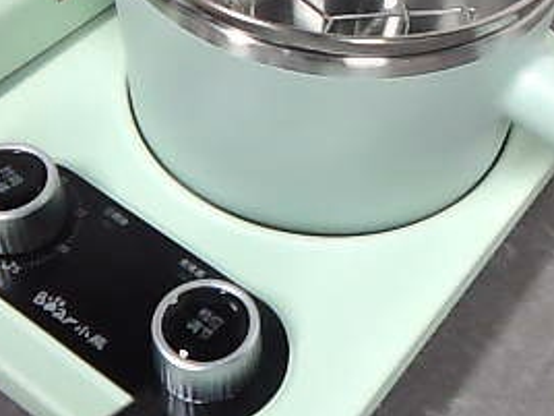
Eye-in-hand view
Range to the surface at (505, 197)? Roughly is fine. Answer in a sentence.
The surface at (505, 197) appears at a camera distance of 0.35 metres.
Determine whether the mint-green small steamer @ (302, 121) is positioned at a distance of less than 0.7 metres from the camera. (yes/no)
Yes.
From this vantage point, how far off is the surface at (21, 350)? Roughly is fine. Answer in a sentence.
The camera sees the surface at (21, 350) at a depth of 0.30 metres.
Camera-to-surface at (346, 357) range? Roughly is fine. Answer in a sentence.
The estimated depth of the surface at (346, 357) from the camera is 0.30 metres.
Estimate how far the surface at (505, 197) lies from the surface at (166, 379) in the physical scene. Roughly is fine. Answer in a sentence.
Measured in 3D, the distance from the surface at (166, 379) to the surface at (505, 197) is 0.14 metres.
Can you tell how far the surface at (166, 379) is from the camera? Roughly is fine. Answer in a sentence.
By my estimate, the surface at (166, 379) is 0.29 metres from the camera.
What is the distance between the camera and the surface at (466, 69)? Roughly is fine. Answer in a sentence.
Measured from the camera, the surface at (466, 69) is 0.28 metres away.
